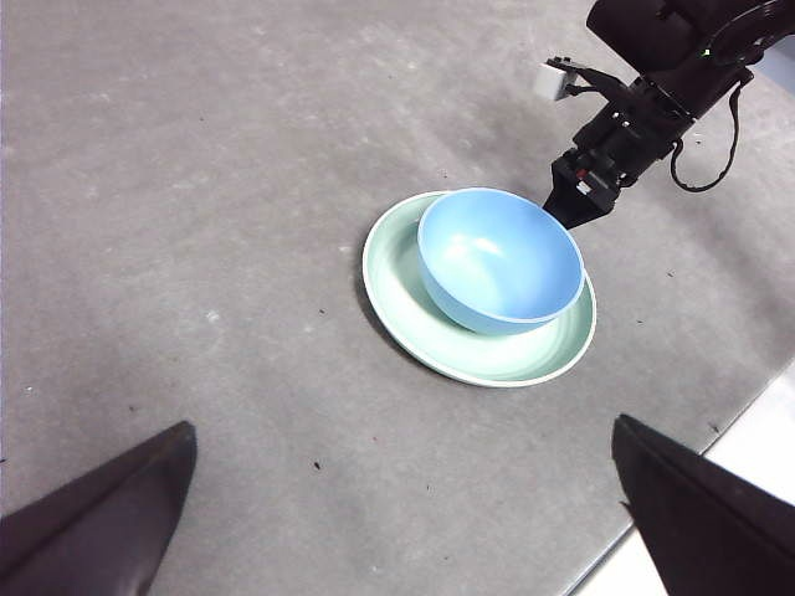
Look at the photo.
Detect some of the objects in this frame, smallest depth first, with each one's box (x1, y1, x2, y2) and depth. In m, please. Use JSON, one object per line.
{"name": "light green plate", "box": [363, 192, 596, 387], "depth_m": 0.460}
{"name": "light blue bowl", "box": [417, 189, 584, 335], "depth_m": 0.501}

